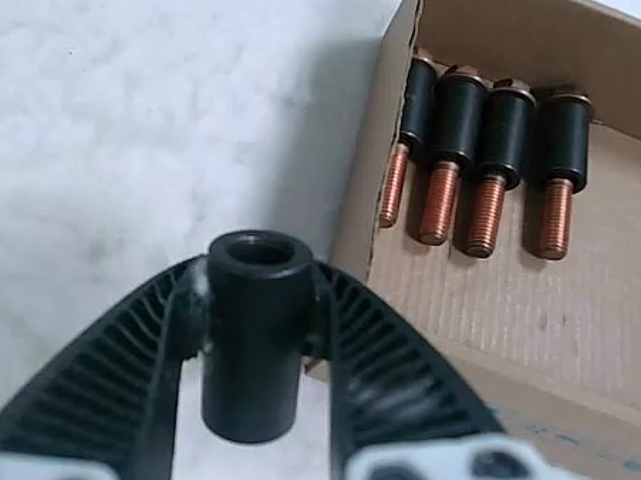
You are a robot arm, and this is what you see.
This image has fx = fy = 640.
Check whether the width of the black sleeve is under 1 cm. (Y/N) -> N
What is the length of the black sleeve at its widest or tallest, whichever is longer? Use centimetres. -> 4.4 cm
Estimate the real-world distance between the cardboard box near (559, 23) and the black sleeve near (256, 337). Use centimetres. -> 17.6 cm
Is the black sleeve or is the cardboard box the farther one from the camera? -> the cardboard box
